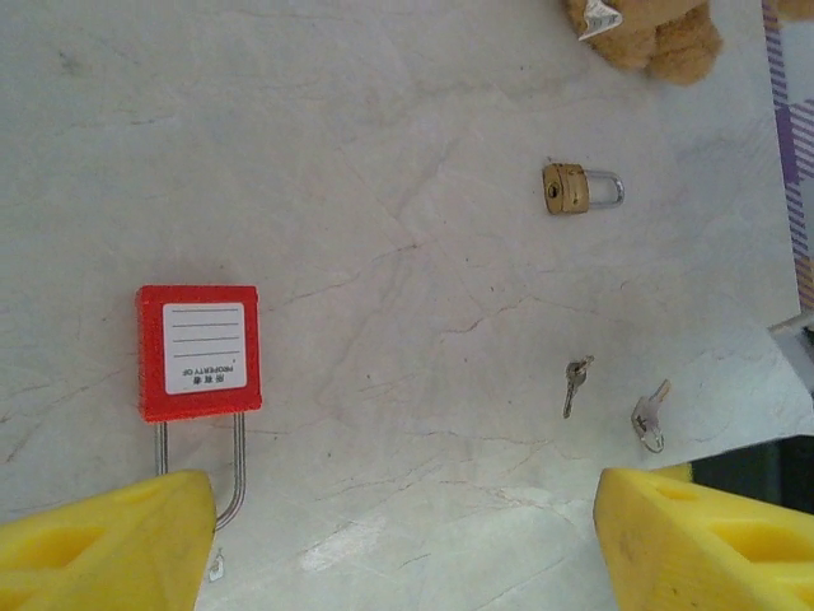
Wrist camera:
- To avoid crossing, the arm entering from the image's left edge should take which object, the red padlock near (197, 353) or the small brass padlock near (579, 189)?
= the red padlock
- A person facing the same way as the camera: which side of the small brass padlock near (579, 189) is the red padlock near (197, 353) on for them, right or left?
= left
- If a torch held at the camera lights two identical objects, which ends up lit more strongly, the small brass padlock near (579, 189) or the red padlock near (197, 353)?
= the red padlock
